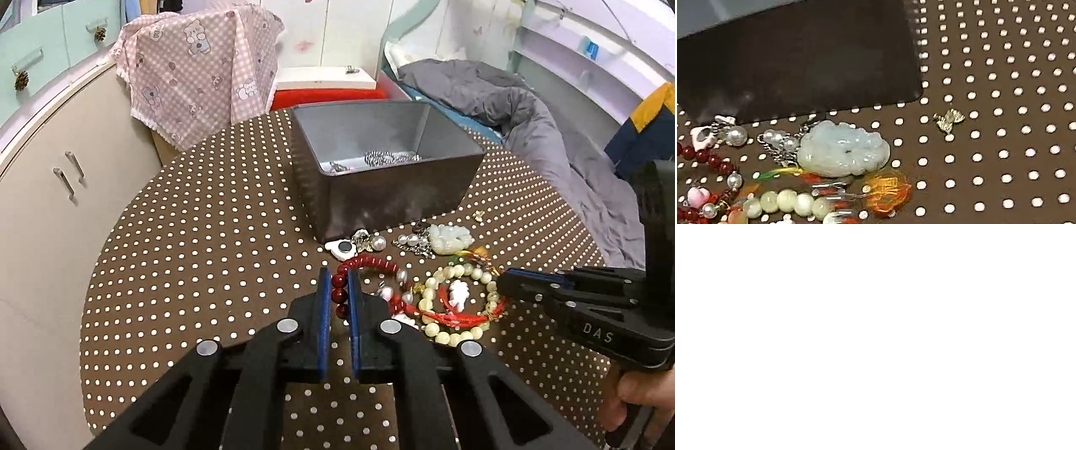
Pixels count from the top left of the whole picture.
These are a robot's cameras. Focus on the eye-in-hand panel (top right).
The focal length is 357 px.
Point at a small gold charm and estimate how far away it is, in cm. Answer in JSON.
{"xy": [948, 120], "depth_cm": 15.5}
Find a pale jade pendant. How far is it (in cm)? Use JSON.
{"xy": [843, 149], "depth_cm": 15.9}
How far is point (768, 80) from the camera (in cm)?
17.2
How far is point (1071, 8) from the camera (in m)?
0.176
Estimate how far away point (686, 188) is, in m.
0.188
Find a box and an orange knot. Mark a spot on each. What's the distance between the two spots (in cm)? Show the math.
Box: pixel (789, 62), depth ~ 16.1 cm
Orange knot: pixel (890, 191), depth ~ 14.2 cm
Difference in the image plane ~ 7.3 cm
Depth difference = 16.1 - 14.2 = 1.9 cm
Distance = sqrt(difference in the image plane**2 + depth difference**2) = sqrt(7.3**2 + 1.9**2) = 7.5 cm
